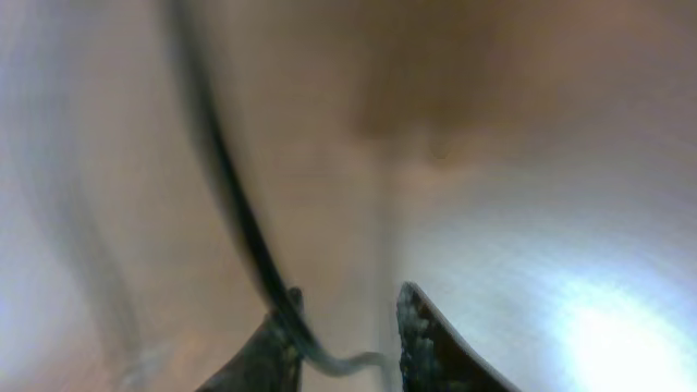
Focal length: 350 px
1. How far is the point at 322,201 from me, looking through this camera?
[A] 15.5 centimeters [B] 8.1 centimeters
A
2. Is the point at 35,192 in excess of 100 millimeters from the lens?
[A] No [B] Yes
B
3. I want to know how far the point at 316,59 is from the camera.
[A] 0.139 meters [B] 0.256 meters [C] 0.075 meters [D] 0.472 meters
A
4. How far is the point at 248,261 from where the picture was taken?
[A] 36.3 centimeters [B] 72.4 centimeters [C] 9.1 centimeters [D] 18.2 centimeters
D
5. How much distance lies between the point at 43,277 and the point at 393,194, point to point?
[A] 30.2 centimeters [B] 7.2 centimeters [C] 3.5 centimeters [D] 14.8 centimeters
A
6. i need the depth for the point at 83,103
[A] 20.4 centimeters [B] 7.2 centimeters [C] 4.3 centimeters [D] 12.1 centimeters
A
